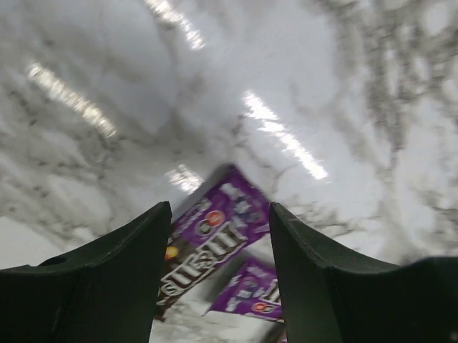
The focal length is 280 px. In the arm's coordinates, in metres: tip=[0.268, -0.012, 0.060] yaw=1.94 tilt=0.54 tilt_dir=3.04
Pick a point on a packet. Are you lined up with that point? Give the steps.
Packet: pixel (227, 221)
Spot straight below the gripper: (203, 176)
Gap right in the picture ≈ 0.013 m
Gap up in the picture ≈ -0.030 m
Picture right, in the arm's axes = (cos(yaw), sin(yaw)) = (cos(1.94), sin(1.94)) = (-0.361, 0.933)
Picture up, in the arm's axes = (-sin(yaw), cos(yaw)) = (-0.933, -0.361)
Move = gap right × picture right + gap up × picture up = 0.013 × (-0.361, 0.933) + (-0.030) × (-0.933, -0.361) = (0.023, 0.023) m
Target = tip + move = (0.268, -0.012) + (0.023, 0.023) = (0.291, 0.011) m
Length of the move = √(0.023² + 0.023²) = 0.033 m
Lined up (within 0.02 m)? 0.033 ≥ 0.02, so no
